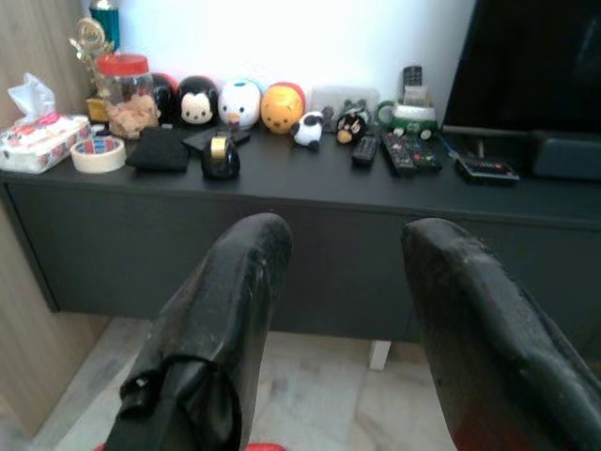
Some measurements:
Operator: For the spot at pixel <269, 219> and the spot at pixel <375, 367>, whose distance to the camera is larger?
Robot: the spot at pixel <375, 367>
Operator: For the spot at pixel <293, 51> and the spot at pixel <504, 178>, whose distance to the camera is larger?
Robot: the spot at pixel <293, 51>
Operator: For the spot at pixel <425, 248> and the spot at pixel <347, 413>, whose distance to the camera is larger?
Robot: the spot at pixel <347, 413>
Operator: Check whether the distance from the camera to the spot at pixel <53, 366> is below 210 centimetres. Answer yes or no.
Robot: yes
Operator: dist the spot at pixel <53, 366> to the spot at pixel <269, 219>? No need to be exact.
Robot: 100 centimetres
